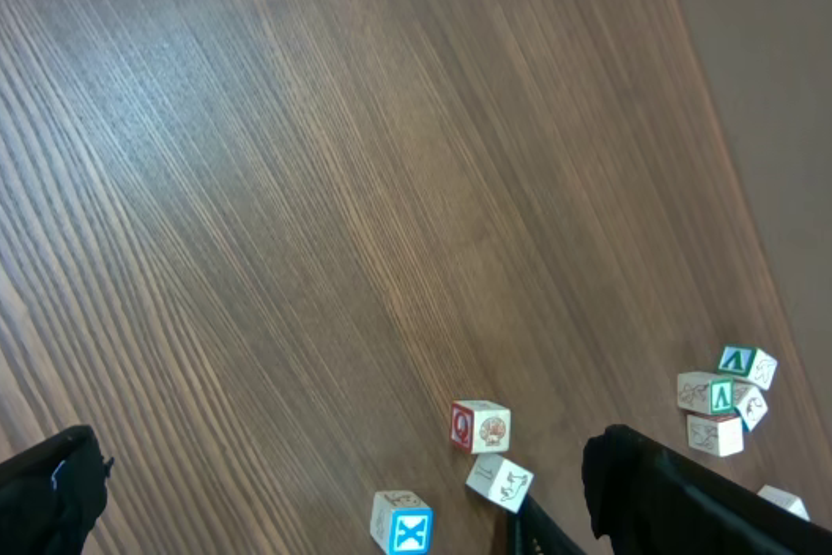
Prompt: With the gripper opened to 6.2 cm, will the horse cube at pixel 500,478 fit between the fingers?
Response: Yes.

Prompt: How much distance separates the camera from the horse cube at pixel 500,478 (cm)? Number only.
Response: 35.5

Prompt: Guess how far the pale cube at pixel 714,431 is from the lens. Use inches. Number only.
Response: 17.3

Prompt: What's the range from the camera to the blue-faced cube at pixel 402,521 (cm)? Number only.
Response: 32.8

